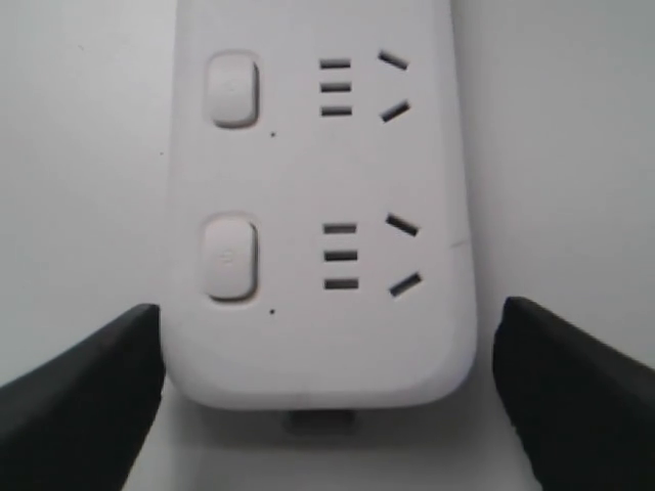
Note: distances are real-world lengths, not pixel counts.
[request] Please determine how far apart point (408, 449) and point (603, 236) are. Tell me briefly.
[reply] It's about 79 millimetres.
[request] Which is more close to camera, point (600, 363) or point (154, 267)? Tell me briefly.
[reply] The nearer one is point (600, 363).
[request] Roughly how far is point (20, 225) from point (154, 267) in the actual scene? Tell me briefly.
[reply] Somewhere around 41 millimetres.
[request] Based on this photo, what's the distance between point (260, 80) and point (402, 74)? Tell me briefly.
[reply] Around 35 millimetres, point to point.
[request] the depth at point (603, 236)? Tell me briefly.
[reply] Close to 143 millimetres.
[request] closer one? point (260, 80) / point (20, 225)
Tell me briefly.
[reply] Point (260, 80), I think.
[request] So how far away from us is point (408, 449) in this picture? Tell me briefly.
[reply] It's 131 millimetres away.
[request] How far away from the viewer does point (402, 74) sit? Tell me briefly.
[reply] Looks like 123 millimetres.
